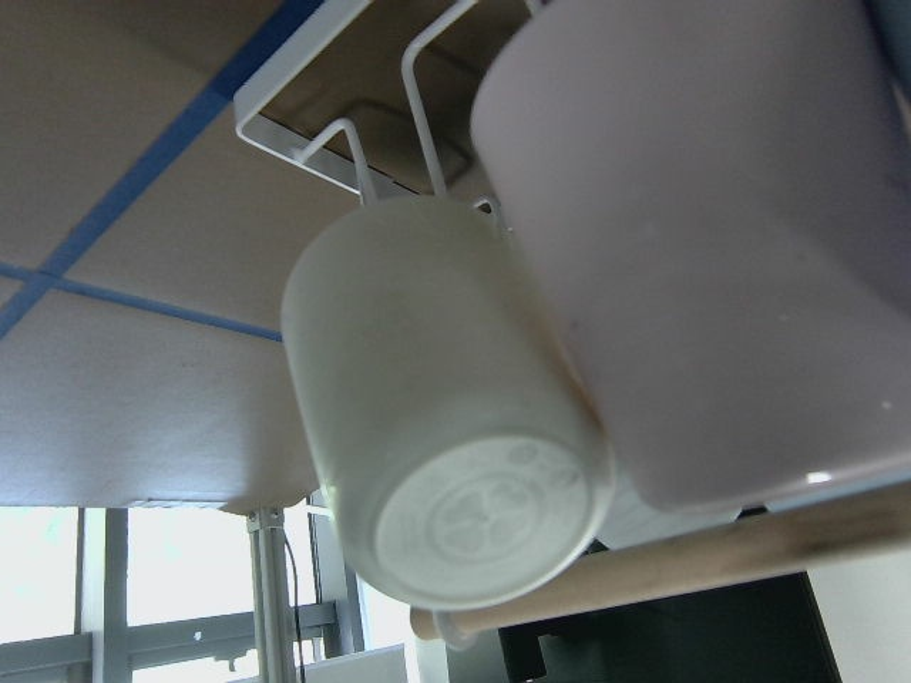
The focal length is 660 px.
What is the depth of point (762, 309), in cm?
9.0
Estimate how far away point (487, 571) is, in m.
0.132
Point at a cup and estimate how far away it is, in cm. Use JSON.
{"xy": [457, 434], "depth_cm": 11.4}
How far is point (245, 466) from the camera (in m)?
0.615
